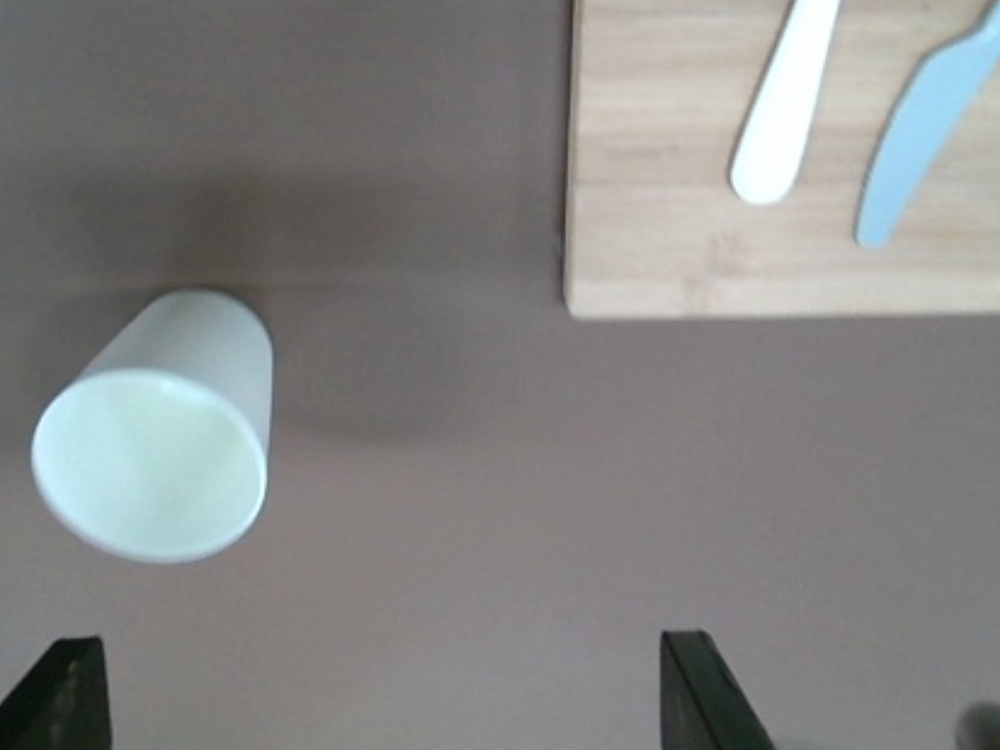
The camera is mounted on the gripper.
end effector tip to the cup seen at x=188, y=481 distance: 20.6 cm
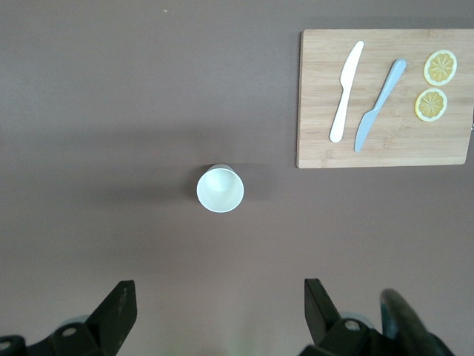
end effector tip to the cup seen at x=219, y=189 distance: 37.0 cm
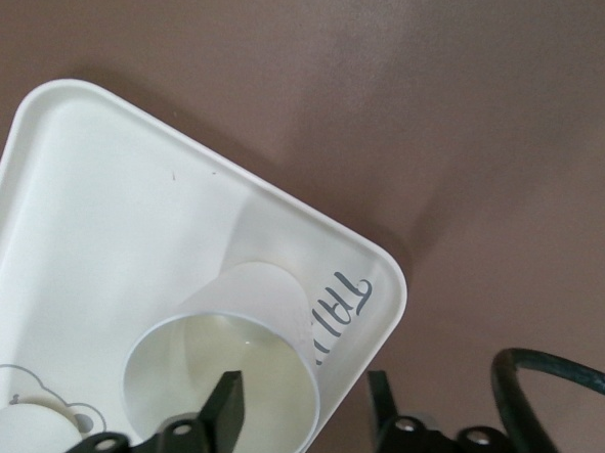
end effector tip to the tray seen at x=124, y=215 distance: 13.7 cm
